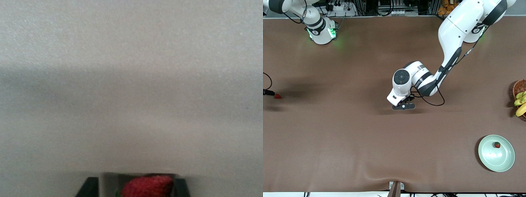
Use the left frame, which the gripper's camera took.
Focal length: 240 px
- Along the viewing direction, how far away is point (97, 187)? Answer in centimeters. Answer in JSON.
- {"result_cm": 15.7}
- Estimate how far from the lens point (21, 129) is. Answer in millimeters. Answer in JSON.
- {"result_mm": 162}
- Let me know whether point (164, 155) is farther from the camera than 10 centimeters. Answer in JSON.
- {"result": true}
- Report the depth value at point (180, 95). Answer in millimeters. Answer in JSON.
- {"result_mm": 146}
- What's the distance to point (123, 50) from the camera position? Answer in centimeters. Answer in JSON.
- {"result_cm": 14.7}
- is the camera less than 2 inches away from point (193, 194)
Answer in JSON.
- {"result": false}
